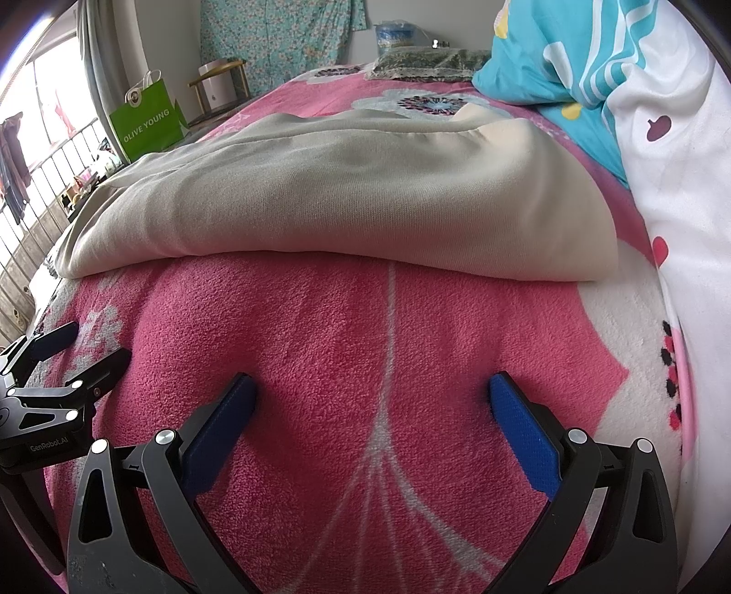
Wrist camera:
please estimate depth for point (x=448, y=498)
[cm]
Close to 8.7cm.
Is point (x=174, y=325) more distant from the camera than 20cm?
no
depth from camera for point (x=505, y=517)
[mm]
Roughly 78mm.
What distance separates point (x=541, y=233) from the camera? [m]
The camera is 0.119m from point (x=541, y=233).
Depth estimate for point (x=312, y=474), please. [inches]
Looks like 3.7in.
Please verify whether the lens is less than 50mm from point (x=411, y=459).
no
